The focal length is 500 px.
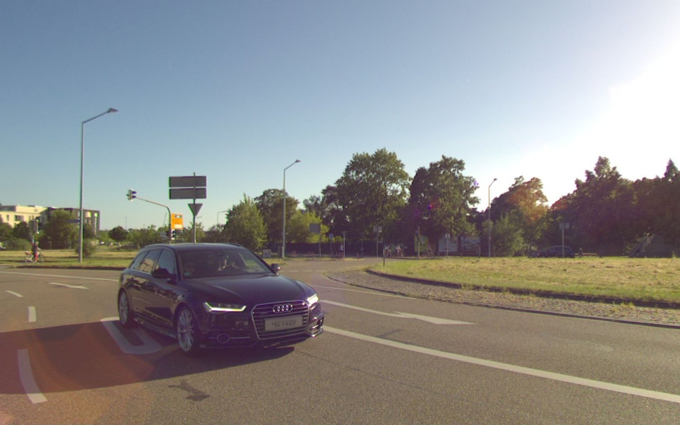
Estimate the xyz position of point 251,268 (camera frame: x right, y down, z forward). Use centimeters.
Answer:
(-150, 93, 868)

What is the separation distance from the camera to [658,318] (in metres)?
8.69

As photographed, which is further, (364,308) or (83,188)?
(83,188)

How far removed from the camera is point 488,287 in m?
13.5

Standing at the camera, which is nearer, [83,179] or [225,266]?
[225,266]

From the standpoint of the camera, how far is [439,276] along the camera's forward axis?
17863 millimetres

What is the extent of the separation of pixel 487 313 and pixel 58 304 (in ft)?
35.2

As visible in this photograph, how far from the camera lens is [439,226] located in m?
78.2

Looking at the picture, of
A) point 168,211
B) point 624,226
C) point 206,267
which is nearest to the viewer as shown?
point 206,267

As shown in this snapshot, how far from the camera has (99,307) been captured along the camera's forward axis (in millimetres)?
12428

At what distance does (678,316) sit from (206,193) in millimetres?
22949

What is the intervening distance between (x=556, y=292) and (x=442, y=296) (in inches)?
108

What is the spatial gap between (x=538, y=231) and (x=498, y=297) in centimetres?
5763

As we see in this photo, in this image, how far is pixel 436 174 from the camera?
7822 centimetres

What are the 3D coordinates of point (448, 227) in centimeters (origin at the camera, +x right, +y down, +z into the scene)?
(1741, 234, 7879)

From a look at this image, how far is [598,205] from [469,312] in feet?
201

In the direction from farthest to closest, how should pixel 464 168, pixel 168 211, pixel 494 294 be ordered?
pixel 464 168 → pixel 168 211 → pixel 494 294

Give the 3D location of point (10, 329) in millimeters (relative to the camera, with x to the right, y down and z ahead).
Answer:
(-5817, 2032, 9262)

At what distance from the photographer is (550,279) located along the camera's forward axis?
628 inches

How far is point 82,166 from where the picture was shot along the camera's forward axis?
35572 mm

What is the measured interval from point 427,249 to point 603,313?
70364 mm

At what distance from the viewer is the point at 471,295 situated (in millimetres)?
12475

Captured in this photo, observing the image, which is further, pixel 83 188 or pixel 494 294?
pixel 83 188
